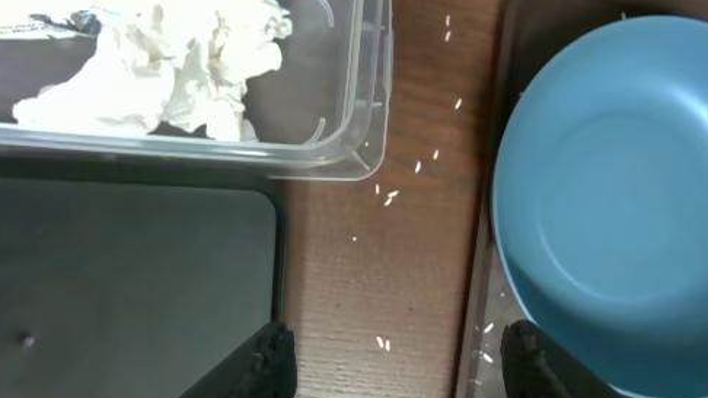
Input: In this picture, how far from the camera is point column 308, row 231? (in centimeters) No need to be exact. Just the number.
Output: 27
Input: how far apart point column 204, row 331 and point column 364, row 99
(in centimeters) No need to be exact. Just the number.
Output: 16
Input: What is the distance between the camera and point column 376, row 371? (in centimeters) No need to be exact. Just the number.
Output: 27
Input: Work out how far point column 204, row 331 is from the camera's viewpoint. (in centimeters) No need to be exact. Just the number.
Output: 27
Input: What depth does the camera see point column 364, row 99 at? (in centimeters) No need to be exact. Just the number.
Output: 27
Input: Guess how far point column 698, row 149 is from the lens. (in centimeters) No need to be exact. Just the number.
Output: 28
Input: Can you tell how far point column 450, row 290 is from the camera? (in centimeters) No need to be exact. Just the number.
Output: 27
